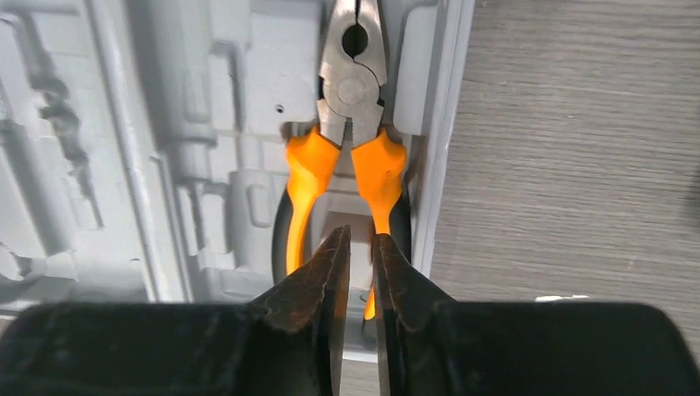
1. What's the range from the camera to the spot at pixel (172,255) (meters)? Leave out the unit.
0.190
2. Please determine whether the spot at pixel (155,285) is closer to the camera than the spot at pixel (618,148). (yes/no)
no
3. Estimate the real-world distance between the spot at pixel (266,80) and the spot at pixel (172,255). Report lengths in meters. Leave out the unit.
0.096
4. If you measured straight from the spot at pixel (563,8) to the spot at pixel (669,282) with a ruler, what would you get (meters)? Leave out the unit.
0.141
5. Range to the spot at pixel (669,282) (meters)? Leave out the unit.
0.184
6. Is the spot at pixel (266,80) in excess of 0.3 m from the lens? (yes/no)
no
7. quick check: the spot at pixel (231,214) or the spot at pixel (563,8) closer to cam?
spot at pixel (563,8)
